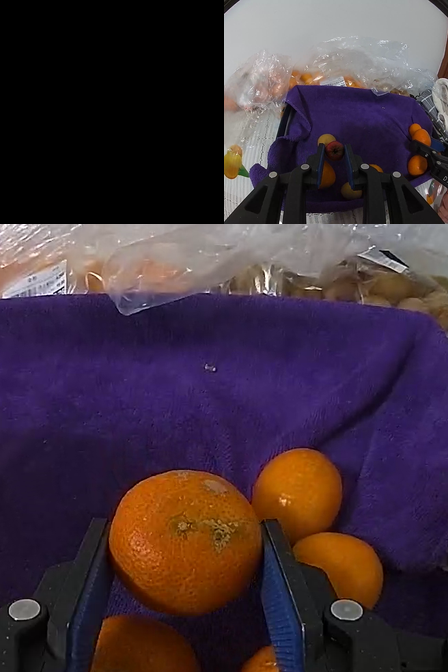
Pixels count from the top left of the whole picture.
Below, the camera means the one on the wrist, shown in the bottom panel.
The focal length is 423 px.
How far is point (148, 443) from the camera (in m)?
0.190
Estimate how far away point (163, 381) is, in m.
0.218
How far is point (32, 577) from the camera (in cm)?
14.9
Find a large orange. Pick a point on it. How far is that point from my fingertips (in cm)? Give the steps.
Where the fingertips would meet: pixel (186, 539), depth ≈ 12.9 cm
Large orange: pixel (186, 543), depth ≈ 9.8 cm
Forward = object depth - fingertip depth = 9.8 - 12.9 = -3.1 cm
Right of the fingertips ≈ 0.0 cm
Down from the fingertips ≈ -0.8 cm
Distance = √(forward² + right² + down²) = √((-3.1)² + 0.0² + (-0.8)²) = 3.2 cm
